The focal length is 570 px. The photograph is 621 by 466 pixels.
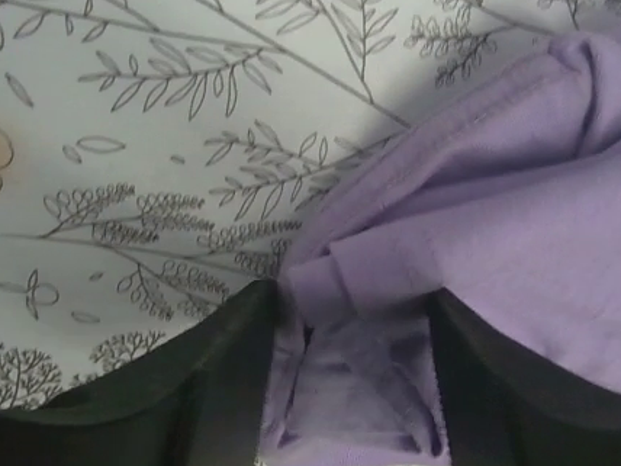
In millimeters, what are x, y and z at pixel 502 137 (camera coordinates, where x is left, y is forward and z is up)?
(-45, 130, 22)

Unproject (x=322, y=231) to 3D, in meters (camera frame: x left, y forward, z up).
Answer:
(-0.003, 0.138, 0.000)

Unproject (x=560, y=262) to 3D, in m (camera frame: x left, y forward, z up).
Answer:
(-0.062, 0.137, -0.007)

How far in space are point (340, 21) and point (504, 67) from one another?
0.045 m

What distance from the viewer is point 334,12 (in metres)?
0.125

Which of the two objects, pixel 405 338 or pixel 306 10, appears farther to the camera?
pixel 405 338

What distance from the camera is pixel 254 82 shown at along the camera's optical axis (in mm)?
128

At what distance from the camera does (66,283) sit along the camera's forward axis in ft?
0.453

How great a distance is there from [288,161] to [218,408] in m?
0.064

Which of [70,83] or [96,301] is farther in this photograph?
[96,301]

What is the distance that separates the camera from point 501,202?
0.129m

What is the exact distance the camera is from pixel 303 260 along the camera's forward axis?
0.137 m

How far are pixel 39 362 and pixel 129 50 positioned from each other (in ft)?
0.263

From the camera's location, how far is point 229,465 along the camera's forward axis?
0.104 metres

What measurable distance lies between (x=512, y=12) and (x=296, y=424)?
0.387 ft

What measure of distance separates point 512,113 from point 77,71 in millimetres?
94

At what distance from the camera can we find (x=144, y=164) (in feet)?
0.427

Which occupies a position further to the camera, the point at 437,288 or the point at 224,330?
the point at 437,288

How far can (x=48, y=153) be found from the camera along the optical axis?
0.406 feet

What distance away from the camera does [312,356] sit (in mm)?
147

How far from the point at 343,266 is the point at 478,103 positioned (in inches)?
1.91
